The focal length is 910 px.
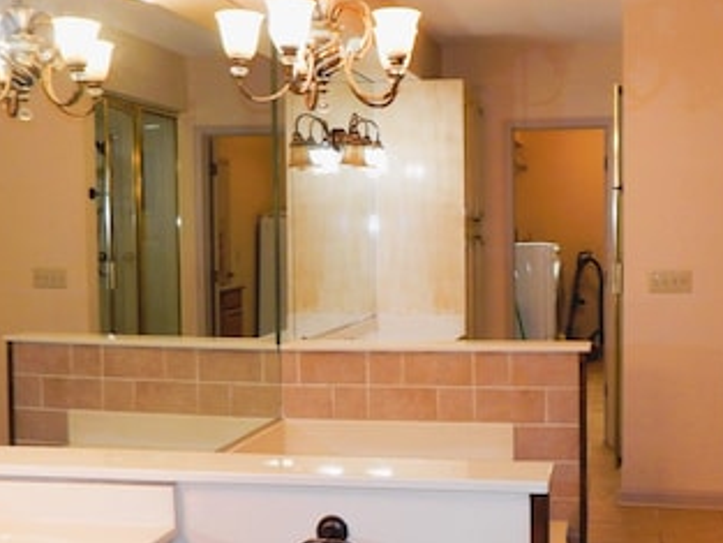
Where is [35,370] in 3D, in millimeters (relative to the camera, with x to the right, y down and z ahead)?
(-862, 267, 2534)

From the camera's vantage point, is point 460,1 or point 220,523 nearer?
point 220,523

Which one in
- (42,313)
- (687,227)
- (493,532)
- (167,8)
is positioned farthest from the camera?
(687,227)

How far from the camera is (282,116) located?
3.66m

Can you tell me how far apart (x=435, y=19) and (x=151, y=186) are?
251 cm

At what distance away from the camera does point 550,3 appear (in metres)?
4.59

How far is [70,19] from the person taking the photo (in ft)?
8.72

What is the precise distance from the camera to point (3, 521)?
1.98 metres

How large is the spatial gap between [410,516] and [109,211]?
1.46 metres

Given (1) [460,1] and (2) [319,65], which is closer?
(2) [319,65]

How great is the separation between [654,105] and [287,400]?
2.33 metres

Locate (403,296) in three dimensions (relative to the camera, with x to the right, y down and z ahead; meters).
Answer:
(0.23, 0.14, 4.88)

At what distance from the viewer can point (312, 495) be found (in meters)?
1.89

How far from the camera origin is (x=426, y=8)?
15.5ft

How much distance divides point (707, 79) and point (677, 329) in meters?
1.23

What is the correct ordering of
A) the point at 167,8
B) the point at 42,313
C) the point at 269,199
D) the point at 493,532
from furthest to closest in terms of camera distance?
the point at 269,199 → the point at 167,8 → the point at 42,313 → the point at 493,532

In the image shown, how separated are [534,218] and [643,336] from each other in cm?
533

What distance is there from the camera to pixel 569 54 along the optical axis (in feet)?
18.2

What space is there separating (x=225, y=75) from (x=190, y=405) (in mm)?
1166

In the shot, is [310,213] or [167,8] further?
[310,213]

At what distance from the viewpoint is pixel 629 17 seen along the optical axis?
4.39 m

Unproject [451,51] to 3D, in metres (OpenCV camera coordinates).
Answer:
(0.57, -1.36, 5.65)

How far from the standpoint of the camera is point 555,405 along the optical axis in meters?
3.37
